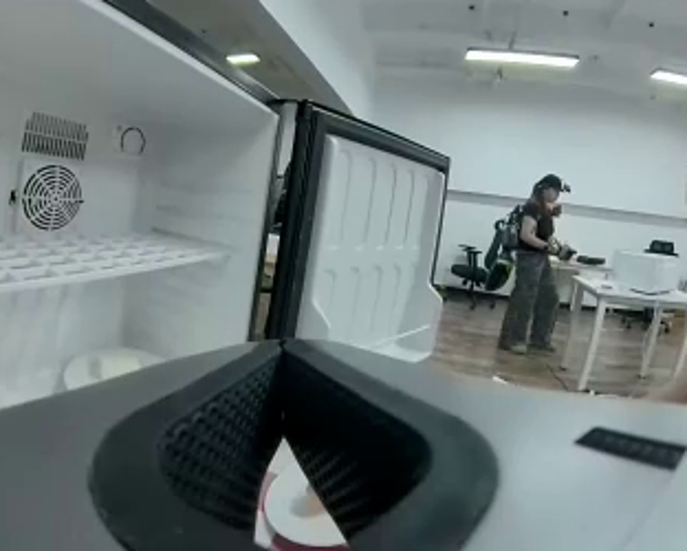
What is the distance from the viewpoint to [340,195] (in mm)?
485

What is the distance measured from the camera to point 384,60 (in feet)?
13.219

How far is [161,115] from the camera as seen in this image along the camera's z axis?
0.381 m

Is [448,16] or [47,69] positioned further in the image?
[448,16]

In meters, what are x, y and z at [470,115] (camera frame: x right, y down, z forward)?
(1.868, -2.137, 4.279)

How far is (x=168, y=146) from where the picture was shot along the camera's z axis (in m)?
0.437

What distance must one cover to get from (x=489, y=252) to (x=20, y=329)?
15.855ft

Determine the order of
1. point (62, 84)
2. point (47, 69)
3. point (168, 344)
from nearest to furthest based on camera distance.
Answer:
point (47, 69) → point (62, 84) → point (168, 344)

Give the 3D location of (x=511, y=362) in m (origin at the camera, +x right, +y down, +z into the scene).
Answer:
(1.513, 0.826, 3.033)

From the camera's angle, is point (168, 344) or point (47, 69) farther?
point (168, 344)

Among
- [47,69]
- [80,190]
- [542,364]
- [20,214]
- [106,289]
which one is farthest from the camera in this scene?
[542,364]

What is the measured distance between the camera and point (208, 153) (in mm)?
427

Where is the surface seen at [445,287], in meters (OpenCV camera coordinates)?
(1.466, 0.203, 4.908)

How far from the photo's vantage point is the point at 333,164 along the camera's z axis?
446 mm

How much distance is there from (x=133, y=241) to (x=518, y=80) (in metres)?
5.285

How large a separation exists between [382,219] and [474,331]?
3.500 metres

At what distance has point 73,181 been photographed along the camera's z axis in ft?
1.052

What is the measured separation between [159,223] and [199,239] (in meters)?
0.080

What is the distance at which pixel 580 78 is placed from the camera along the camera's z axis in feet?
11.994

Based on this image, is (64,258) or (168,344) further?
(168,344)

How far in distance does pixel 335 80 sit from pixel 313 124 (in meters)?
2.878

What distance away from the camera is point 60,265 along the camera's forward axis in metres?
0.226

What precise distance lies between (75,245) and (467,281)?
497.1cm
